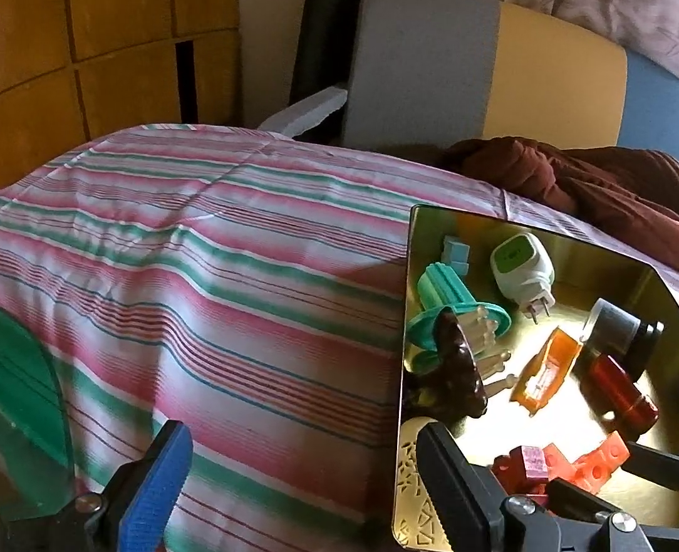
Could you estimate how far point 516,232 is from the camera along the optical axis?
0.330 meters

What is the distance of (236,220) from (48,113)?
63.5cm

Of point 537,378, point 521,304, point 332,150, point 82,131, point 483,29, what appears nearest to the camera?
point 537,378

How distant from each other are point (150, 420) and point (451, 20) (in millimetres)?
1094

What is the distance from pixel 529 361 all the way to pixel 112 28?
105.7 centimetres

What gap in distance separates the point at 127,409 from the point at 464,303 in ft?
0.753

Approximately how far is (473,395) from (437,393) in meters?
0.032

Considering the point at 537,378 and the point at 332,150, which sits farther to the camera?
the point at 332,150

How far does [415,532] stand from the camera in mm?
140

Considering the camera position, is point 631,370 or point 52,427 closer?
point 52,427

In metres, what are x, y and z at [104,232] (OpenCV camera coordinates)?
(-0.257, -0.056, 0.369)

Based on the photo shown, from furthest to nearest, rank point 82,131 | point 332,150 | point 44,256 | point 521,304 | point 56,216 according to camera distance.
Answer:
point 82,131
point 332,150
point 56,216
point 44,256
point 521,304

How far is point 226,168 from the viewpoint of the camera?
19.82 inches

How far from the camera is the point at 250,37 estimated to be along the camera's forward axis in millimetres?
1227

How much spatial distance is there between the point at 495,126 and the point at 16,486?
1126mm

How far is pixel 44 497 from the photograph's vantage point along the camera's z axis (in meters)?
0.151

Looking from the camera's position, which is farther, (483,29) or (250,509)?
(483,29)

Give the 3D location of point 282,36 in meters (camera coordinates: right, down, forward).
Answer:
(-0.183, -0.883, 1.202)

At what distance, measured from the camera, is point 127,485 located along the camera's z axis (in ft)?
0.228

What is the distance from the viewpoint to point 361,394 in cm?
23.9

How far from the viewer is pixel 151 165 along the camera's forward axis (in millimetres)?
515

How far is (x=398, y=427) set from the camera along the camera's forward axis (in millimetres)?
162

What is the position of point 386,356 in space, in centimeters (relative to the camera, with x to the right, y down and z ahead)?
(3.4, 5.6, 26.7)
